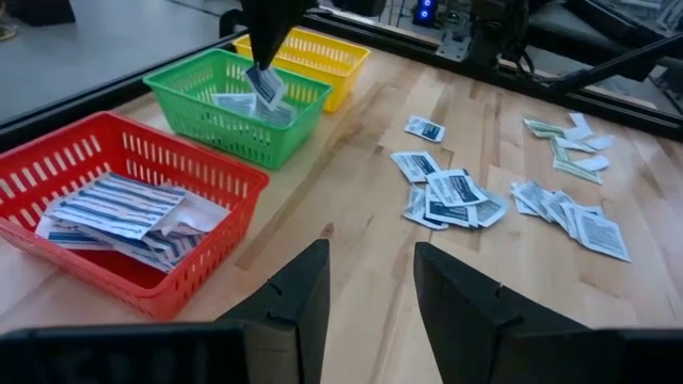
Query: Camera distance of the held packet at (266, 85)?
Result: about 33.2 centimetres
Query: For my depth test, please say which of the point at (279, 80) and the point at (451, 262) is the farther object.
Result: the point at (279, 80)
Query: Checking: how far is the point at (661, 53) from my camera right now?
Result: about 53.1 centimetres
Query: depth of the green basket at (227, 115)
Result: about 30.8 centimetres
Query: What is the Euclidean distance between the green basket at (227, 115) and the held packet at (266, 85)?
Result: about 5.1 centimetres
